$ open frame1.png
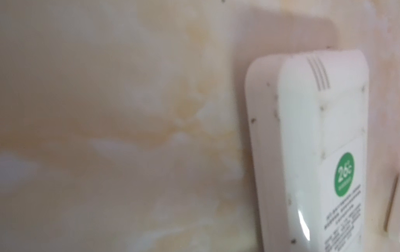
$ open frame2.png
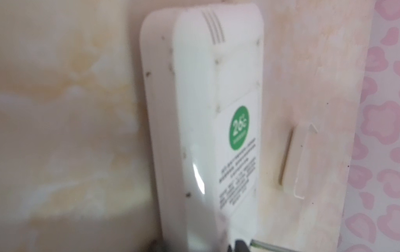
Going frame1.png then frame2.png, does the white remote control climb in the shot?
yes
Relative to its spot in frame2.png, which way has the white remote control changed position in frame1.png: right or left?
right
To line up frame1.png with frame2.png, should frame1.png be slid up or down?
up
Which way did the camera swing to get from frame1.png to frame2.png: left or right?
right
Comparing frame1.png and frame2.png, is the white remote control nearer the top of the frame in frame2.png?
yes
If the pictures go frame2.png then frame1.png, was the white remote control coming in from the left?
yes
